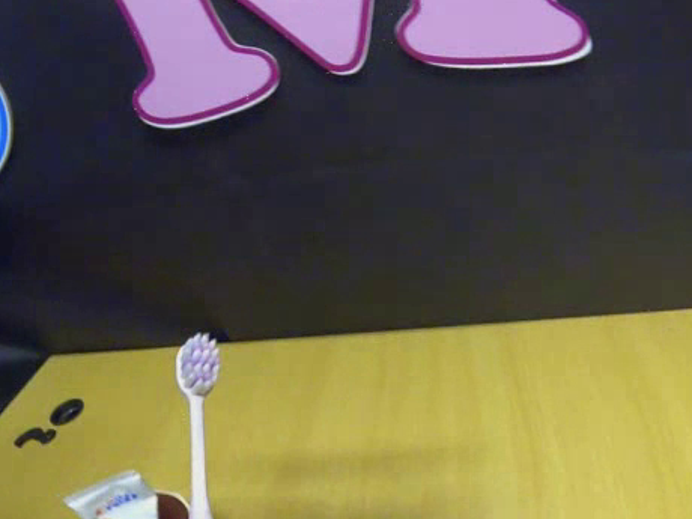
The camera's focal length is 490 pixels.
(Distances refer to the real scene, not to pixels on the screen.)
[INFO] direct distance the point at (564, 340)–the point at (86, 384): 22.8 inches
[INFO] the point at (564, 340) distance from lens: 19.0 inches
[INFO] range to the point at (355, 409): 17.2 inches
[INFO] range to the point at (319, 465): 14.9 inches
